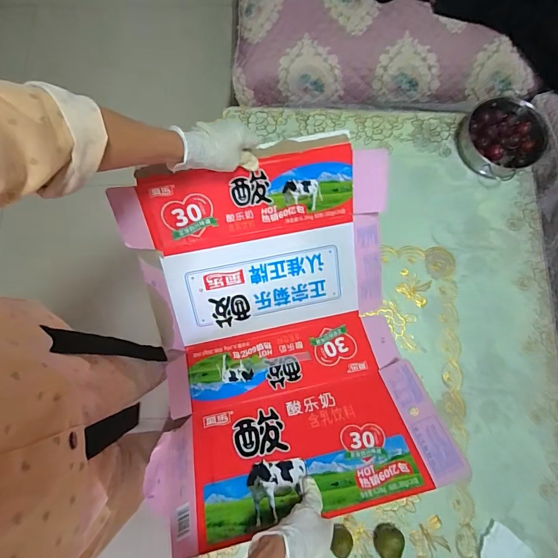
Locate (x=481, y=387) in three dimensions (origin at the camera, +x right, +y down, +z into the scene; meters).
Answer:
(0.400, 0.215, 0.717)

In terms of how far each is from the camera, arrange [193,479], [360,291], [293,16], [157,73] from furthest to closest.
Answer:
[157,73], [293,16], [360,291], [193,479]

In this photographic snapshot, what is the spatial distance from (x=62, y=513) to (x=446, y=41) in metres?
1.32

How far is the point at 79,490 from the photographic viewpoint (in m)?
0.29

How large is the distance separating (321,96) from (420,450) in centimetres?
100.0

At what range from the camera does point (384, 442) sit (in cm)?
56.9

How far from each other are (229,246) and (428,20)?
93.7 centimetres

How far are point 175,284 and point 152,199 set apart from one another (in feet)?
0.51

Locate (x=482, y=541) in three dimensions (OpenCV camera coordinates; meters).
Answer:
(0.364, 0.470, 0.649)

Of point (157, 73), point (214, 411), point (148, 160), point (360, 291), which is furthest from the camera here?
point (157, 73)

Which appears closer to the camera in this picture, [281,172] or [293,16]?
[281,172]

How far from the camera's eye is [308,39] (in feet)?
3.37

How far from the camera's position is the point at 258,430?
600 millimetres

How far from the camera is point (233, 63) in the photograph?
43.25 inches

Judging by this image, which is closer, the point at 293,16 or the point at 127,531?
the point at 127,531

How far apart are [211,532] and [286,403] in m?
0.21

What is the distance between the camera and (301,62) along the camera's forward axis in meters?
1.04

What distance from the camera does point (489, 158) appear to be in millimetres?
798

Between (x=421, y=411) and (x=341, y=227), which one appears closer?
(x=421, y=411)

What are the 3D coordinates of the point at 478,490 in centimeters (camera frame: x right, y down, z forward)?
(37.0, 39.5, 67.5)

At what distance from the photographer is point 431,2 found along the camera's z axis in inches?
40.53

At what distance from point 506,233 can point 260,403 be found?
63.5 centimetres

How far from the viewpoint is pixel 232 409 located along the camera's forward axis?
62.7cm
